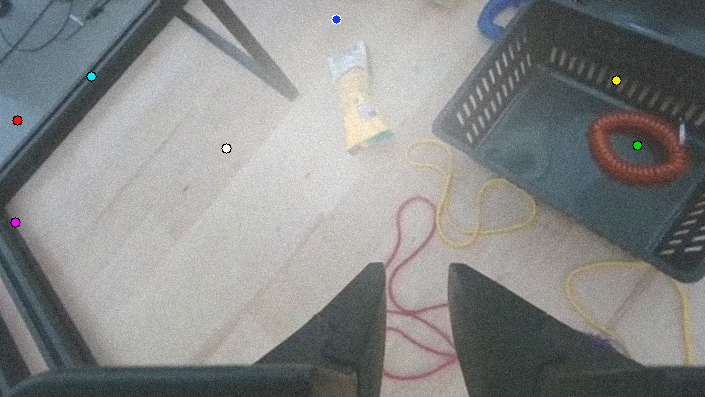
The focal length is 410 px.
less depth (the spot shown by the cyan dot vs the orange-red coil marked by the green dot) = orange-red coil marked by the green dot
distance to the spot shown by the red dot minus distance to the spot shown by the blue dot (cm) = 167.9
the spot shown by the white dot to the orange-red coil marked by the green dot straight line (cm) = 31.8
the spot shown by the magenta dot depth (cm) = 44.4
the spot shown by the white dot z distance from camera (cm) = 37.2
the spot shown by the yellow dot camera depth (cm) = 24.9
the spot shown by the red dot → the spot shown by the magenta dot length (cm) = 208.1
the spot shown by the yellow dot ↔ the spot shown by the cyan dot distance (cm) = 48.7
